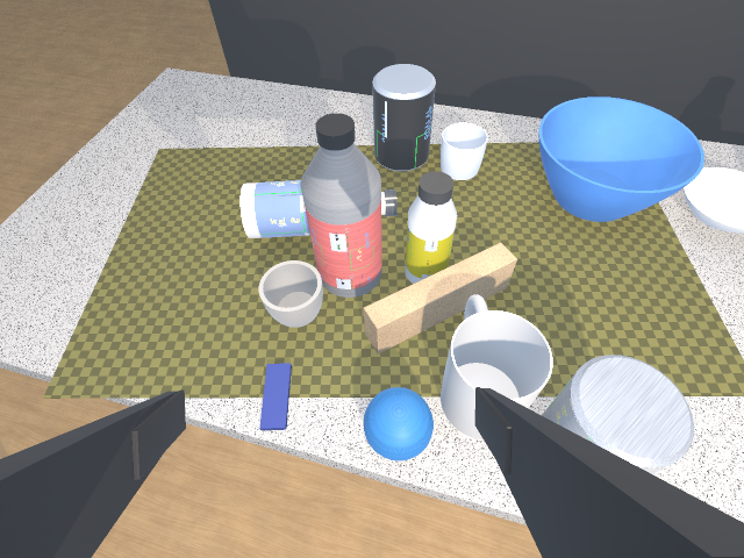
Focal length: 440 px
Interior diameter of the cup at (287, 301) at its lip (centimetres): 5.2 cm
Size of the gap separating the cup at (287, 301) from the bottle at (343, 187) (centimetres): 0.7 cm
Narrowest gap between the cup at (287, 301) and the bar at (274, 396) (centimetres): 3.8 cm
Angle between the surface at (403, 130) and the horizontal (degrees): 90°
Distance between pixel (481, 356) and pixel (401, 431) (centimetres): 11.5 cm
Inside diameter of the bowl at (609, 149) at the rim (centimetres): 16.3 cm
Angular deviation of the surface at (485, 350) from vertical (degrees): 1°
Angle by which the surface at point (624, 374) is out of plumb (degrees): 90°
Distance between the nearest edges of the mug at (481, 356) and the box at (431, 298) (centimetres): 1.8 cm
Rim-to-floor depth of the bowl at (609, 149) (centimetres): 7.5 cm
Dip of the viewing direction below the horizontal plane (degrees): 53°
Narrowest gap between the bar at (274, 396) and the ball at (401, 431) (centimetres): 7.1 cm
